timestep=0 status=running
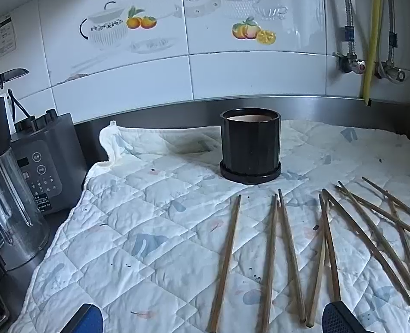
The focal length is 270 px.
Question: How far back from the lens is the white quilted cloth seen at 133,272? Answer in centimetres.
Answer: Looks like 28.4 cm.

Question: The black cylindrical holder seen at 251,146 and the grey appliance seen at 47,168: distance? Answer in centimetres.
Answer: Somewhere around 35.3 cm.

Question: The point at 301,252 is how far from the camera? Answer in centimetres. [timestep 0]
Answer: The point at 301,252 sits about 28.8 cm away.

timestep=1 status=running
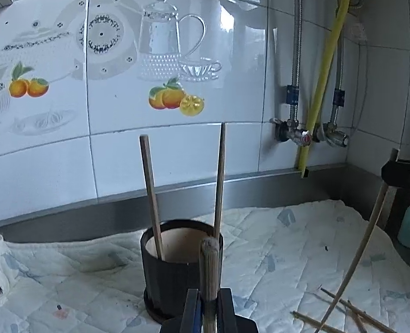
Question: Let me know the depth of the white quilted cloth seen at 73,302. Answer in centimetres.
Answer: I'd estimate 32.5 cm.

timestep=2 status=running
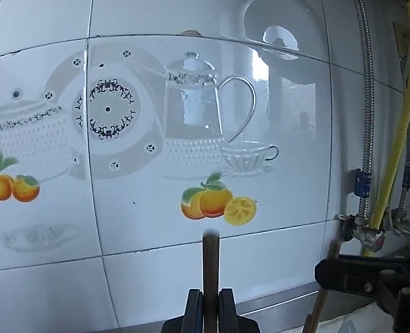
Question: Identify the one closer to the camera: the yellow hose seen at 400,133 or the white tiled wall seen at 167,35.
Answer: The white tiled wall.

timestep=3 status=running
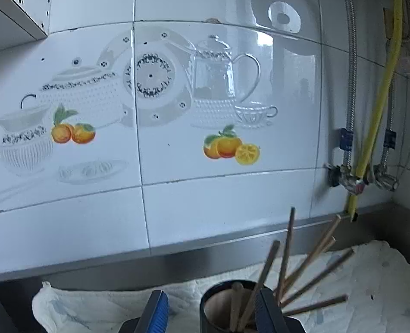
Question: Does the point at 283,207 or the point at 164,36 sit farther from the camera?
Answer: The point at 283,207 is the farther one.

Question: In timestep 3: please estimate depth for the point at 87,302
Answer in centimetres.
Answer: Roughly 36.4 cm from the viewpoint.

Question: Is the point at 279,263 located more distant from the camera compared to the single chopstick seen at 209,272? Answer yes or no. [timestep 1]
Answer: Yes.

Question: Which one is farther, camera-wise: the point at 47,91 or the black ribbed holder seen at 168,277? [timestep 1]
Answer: I think the point at 47,91.

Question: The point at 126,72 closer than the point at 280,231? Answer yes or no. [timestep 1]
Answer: Yes.

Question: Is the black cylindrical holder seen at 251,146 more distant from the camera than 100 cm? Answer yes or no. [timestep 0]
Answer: No.

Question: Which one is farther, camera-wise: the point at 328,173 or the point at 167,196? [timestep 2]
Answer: That's the point at 328,173.

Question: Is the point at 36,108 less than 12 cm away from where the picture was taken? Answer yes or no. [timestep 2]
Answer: No.

